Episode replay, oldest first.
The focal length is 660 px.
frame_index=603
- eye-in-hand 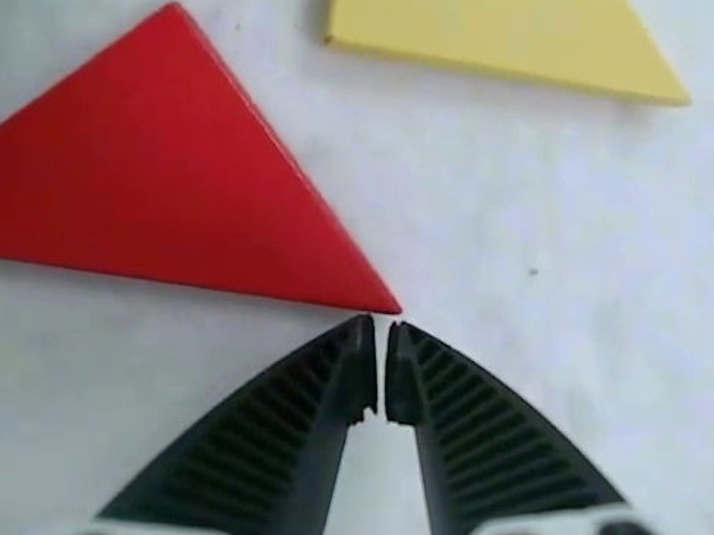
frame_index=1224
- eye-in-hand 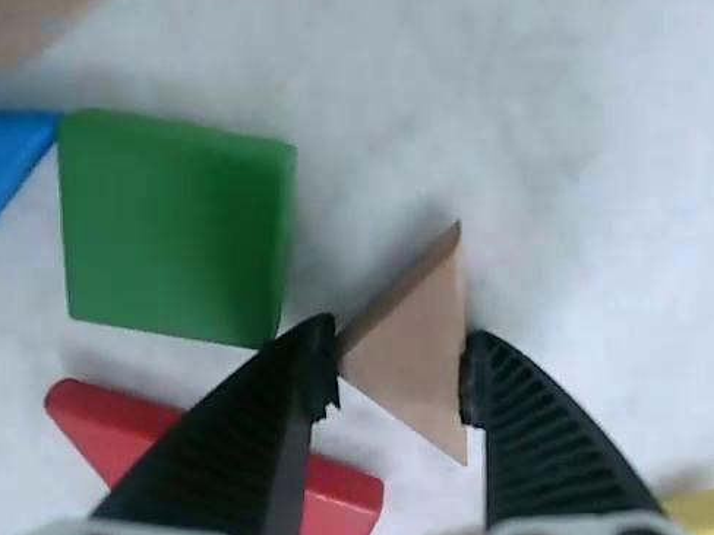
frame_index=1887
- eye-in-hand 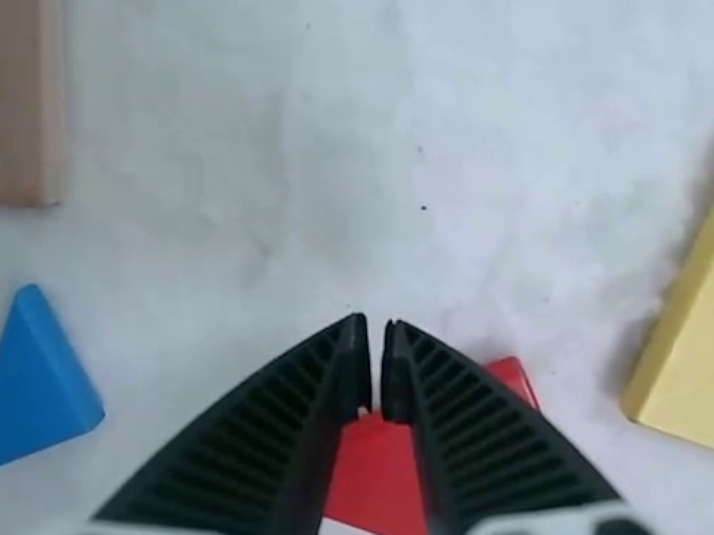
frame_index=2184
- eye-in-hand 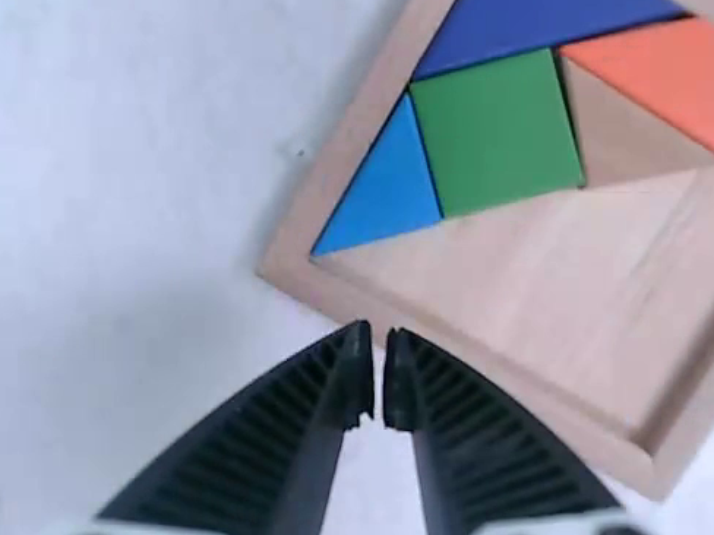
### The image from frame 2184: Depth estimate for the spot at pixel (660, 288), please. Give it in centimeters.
Somewhere near 17.9 centimeters.

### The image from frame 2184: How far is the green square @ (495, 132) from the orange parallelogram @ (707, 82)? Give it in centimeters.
Straight line: 5.5 centimeters.

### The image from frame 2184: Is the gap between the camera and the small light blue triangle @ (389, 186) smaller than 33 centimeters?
yep

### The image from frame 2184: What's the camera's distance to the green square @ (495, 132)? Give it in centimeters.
Its depth is about 17.3 centimeters.

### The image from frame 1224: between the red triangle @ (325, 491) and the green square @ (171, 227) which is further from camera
The more distant is the red triangle.

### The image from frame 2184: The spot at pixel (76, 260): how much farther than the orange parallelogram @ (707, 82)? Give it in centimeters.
I'd say 2.8 centimeters.

